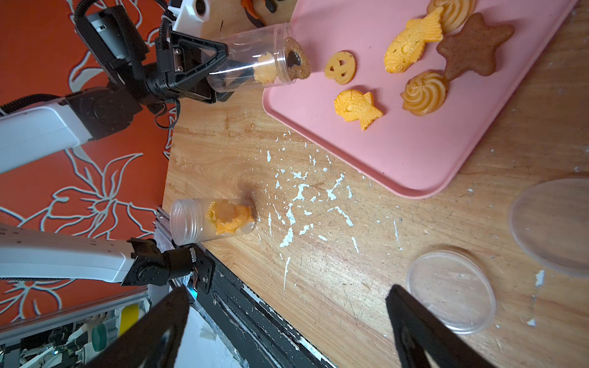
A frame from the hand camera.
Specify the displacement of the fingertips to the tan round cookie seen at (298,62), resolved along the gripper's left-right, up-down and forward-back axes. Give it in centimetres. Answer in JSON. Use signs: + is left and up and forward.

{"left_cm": -1.1, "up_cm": 9.6, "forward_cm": 26.5}

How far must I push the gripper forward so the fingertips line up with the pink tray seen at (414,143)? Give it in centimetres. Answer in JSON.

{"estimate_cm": 15.2}

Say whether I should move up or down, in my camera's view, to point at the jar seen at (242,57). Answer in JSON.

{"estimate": "up"}

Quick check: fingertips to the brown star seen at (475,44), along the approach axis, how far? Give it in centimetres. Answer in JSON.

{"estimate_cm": 15.0}

